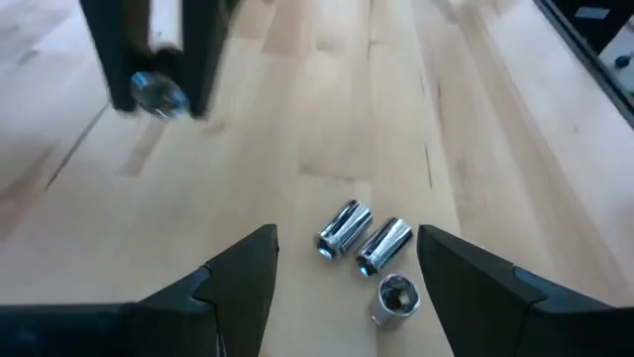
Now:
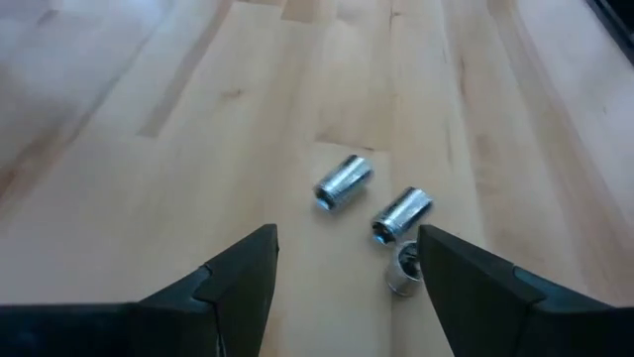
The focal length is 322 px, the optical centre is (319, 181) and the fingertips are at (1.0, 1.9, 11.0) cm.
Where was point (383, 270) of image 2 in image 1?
[367, 304]
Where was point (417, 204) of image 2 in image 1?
[398, 235]
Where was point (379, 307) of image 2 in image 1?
[366, 340]
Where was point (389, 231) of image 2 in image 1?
[372, 264]
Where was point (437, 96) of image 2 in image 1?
[416, 123]
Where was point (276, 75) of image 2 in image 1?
[258, 109]
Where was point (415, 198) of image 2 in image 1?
[397, 229]
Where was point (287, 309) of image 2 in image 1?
[280, 348]
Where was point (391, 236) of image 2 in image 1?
[374, 269]
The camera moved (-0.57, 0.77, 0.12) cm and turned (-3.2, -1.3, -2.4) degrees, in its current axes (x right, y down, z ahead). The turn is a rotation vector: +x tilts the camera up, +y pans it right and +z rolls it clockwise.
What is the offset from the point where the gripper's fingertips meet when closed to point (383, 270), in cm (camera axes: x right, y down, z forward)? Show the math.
Same point in image 1: (367, 304)
Lens distortion: small
Without the rotation = (367, 304) rotated by (3.2, 1.3, 2.4) degrees = (369, 286)
Parallax in y = 286 − 270 = 16 px
Pixels from centre = 286 − 181 = 105 px
Depth = (focal length × move down − pixels from centre × move ahead) / parallax = (322 × 0.77 − 105 × 0.12) / 16 = (247.94 − 12.6) / 16 = 235.34 / 16 = 14.7 cm
Right of the camera = (x − centre x) × depth / focal length = (383 − 319) × 14.7 / 322 = 2.9 cm
Down from the camera = (y − centre y) × depth / focal length = (270 − 181) × 14.7 / 322 = 4.1 cm
Offset = (right, down, depth) − fingertips = (2.9, 4.1, 14.7) − (1.0, 1.9, 11.0) = (1.9, 2.2, 3.7) cm
Would closing now pinch that exact spot? no
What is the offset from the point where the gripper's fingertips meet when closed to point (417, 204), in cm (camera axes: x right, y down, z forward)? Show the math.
Same point in image 1: (398, 235)
Lens distortion: small
Without the rotation = (398, 235) rotated by (3.2, 1.3, 2.4) degrees = (403, 220)
Parallax in y = 220 − 204 = 16 px
Pixels from centre = 220 − 181 = 39 px
Depth = (focal length × move down − pixels from centre × move ahead) / parallax = (322 × 0.77 − 39 × 0.12) / 16 = (247.94 − 4.68) / 16 = 243.26 / 16 = 15.2 cm
Right of the camera = (x − centre x) × depth / focal length = (417 − 319) × 15.2 / 322 = 4.6 cm
Down from the camera = (y − centre y) × depth / focal length = (204 − 181) × 15.2 / 322 = 1.1 cm
Offset = (right, down, depth) − fingertips = (4.6, 1.1, 15.2) − (1.0, 1.9, 11.0) = (3.6, -0.8, 4.2) cm
Would closing now pinch that exact spot? no
